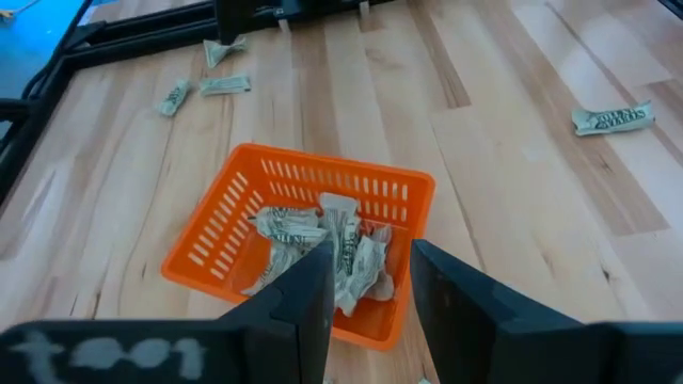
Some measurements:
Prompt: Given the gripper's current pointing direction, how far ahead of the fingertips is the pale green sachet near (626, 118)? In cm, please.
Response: Close to 19.1 cm.

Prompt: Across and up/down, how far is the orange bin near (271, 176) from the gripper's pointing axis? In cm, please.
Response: It's 6.9 cm left and 2.6 cm down.

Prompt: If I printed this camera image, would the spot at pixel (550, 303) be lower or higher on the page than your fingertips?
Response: In the camera image, the spot at pixel (550, 303) appears lower than the fingertips.

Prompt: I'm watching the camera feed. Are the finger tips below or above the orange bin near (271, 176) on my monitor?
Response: In the picture, the finger tips are below the orange bin near (271, 176).

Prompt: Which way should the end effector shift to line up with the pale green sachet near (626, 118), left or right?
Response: The pale green sachet near (626, 118)? right.

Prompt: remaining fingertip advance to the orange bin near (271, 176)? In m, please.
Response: About 0.171 m.

